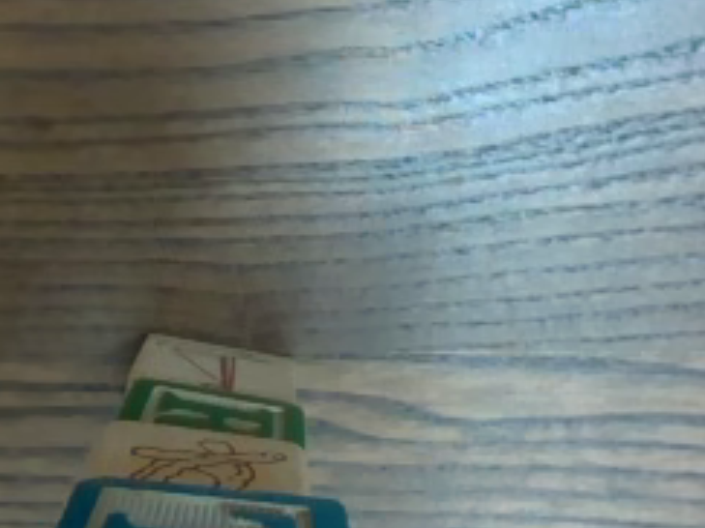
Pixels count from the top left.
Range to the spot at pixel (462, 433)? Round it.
Approximately 20 cm.
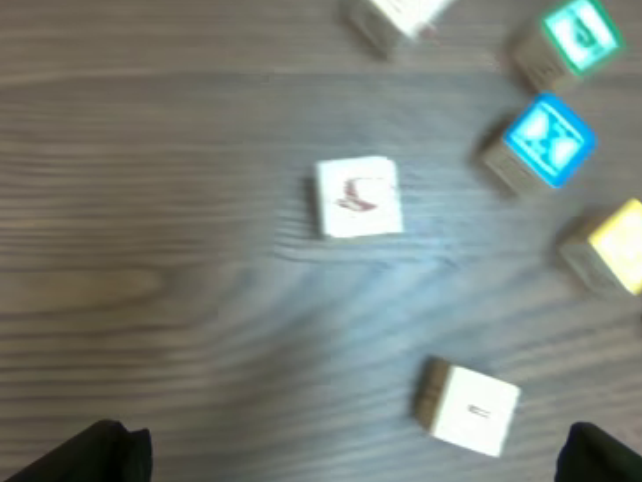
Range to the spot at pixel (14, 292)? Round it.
Approximately 25 cm.
